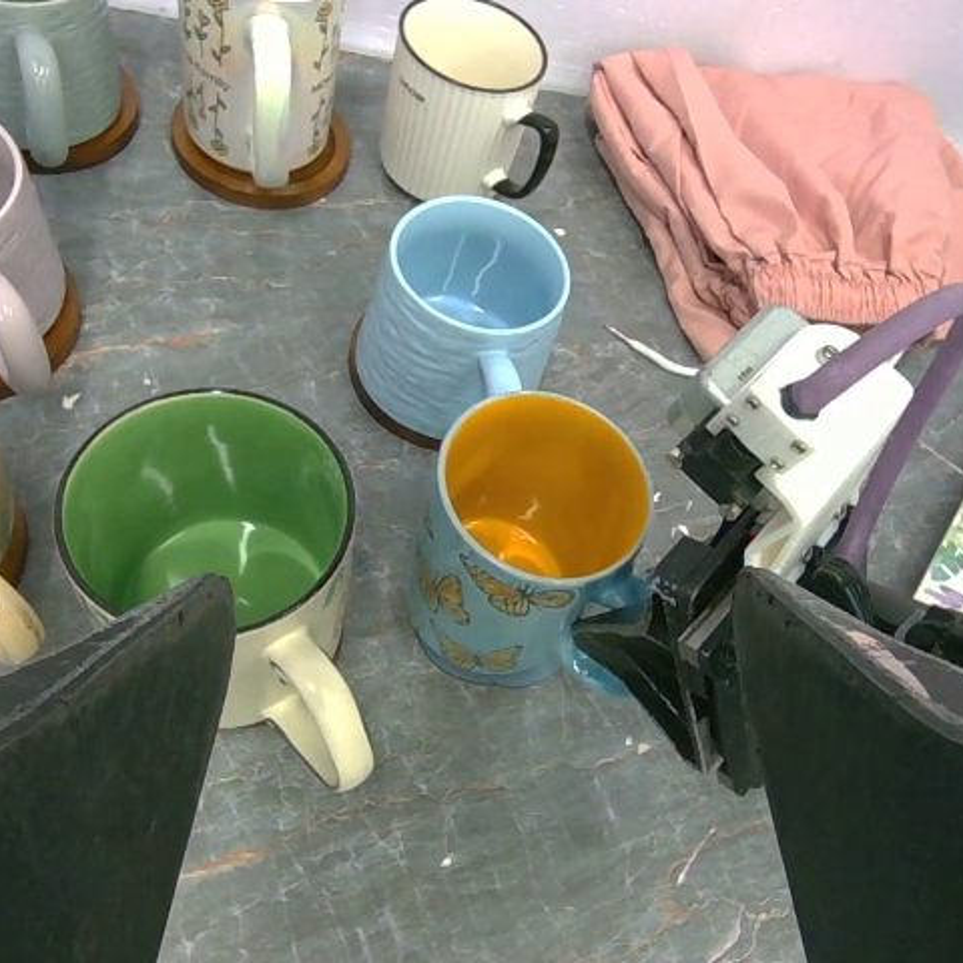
- fingertip approach offset of the green-inside cup at pixel 209,482: 16 centimetres.
- sideways offset of the green-inside cup at pixel 209,482 from fingertips: Left 12 centimetres.
- forward distance from the jaw tips along the tool axis to the butterfly cup at pixel 538,510: 17 centimetres.
